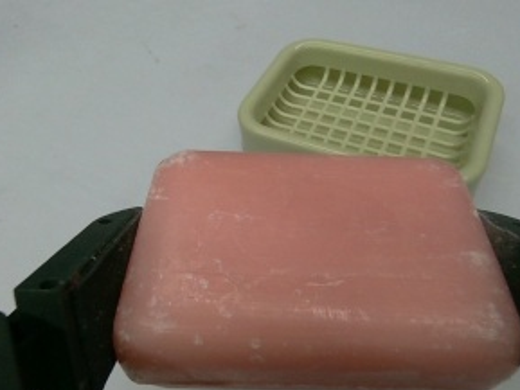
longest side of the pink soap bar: 3 inches
